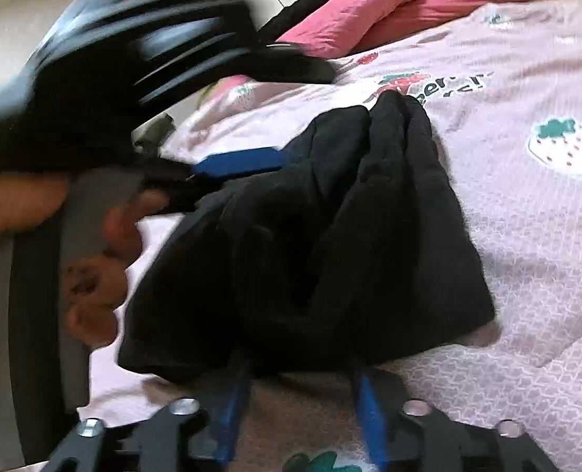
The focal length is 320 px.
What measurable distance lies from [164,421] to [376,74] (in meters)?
0.533

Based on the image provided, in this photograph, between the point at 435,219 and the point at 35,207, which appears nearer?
the point at 35,207

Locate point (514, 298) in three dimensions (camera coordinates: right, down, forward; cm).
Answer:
(8.8, 2.3, 10.2)

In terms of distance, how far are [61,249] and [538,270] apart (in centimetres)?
18.5

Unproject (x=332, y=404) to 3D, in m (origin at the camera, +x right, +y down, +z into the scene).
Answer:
(0.016, 0.065, 0.111)

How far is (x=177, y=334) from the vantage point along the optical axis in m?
0.139

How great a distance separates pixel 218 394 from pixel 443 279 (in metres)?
0.092

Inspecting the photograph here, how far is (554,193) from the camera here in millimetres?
130

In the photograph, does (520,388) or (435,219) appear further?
(435,219)

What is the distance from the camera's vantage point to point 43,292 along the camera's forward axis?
86 millimetres

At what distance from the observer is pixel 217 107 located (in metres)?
0.706

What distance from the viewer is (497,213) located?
0.477 ft

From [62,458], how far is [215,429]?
43 mm

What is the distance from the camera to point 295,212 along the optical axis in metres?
0.135

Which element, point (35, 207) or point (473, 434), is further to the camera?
point (35, 207)

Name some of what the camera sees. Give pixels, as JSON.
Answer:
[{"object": "folded black garment", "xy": [329, 237]}]

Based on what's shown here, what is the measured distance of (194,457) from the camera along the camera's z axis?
0.060 m

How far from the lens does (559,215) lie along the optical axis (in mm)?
119
